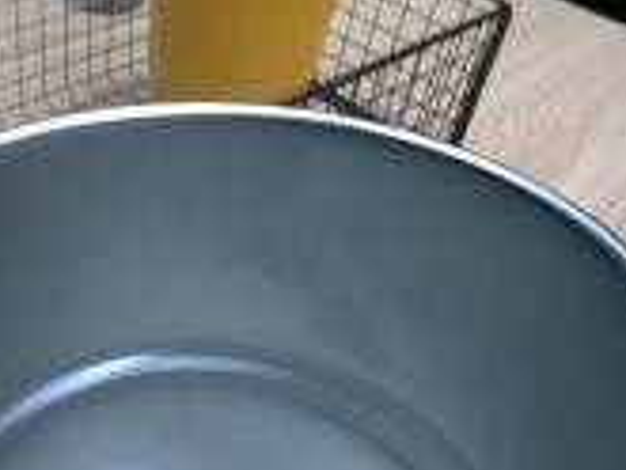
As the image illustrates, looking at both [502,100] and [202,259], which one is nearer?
[202,259]

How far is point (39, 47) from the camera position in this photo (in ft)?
1.375

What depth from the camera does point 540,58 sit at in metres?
0.511

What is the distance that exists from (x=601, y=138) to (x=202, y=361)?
0.375m

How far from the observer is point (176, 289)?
107mm

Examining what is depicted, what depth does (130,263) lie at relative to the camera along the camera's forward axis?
102 mm

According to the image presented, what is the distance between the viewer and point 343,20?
51.1cm

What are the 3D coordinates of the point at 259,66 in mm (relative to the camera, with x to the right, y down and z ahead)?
(-21, -62, 307)

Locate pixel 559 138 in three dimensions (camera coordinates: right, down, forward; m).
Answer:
(0.116, -0.047, 0.442)

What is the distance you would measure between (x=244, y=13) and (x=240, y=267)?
202 millimetres

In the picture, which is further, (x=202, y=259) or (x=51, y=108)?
(x=51, y=108)

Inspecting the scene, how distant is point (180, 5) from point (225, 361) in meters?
0.211

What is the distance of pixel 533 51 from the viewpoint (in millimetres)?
518

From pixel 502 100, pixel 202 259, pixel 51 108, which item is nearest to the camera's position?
pixel 202 259

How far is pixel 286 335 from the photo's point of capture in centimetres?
11.0

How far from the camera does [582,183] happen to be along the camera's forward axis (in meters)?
0.414

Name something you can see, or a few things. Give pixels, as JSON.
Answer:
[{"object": "silver cup", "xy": [252, 415]}]

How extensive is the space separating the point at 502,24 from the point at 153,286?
285 millimetres
